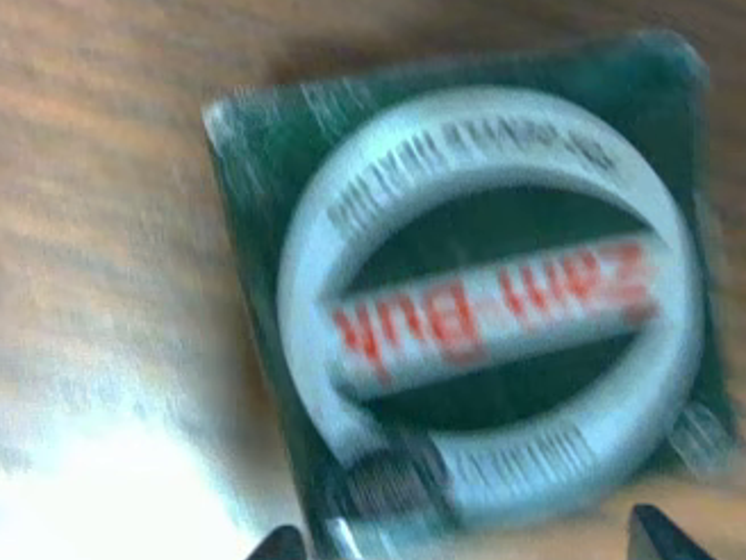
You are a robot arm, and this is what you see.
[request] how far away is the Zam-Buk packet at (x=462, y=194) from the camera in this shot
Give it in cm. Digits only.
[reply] 9.5
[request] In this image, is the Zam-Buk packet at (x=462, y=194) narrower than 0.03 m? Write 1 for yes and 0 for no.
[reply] 0
